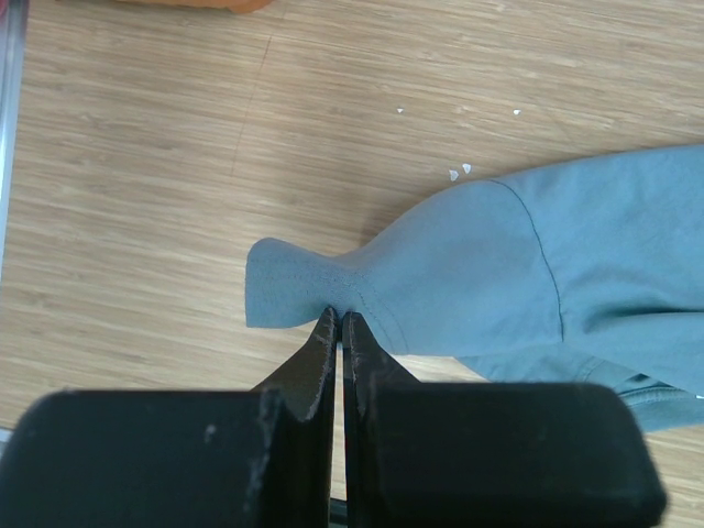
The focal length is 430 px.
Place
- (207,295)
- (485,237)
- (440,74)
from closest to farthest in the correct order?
(485,237) → (440,74) → (207,295)

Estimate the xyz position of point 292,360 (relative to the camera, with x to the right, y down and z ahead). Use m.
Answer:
(-0.014, 0.021, 0.098)

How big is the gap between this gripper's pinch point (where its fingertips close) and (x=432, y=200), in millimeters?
150

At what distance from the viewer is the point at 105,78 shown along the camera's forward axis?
31.3 cm

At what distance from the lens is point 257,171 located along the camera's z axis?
0.314m

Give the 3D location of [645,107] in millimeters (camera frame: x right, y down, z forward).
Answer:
(203, -110, 296)

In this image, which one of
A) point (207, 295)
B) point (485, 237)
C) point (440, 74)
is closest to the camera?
point (485, 237)

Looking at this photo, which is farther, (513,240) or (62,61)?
(62,61)

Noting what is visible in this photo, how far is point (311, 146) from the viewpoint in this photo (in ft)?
1.018

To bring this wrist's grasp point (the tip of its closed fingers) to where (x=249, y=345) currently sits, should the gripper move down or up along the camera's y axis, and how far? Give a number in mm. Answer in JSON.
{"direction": "down", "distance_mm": 42}

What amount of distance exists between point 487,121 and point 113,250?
0.291 meters

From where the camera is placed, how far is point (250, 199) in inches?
12.44

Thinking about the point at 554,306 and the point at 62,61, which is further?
the point at 62,61

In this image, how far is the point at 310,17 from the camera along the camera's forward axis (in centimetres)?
30.2

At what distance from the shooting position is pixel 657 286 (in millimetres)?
289

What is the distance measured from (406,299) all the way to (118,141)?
0.243m

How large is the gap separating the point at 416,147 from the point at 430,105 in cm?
3.1

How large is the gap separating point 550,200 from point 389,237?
11.7cm

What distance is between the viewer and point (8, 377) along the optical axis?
33.9 centimetres

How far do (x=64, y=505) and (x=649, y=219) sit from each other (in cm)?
34.1

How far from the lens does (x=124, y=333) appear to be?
1.084 ft

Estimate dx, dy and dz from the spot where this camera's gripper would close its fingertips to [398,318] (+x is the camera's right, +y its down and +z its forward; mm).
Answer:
(29, 11, 97)

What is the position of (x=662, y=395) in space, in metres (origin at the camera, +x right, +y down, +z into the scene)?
(0.216, 0.090, 0.298)

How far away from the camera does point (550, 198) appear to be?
28.6cm

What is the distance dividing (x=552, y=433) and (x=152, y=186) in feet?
1.108

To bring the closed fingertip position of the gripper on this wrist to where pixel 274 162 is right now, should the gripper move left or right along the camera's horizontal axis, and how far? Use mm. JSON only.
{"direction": "left", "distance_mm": 54}

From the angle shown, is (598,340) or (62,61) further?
(62,61)
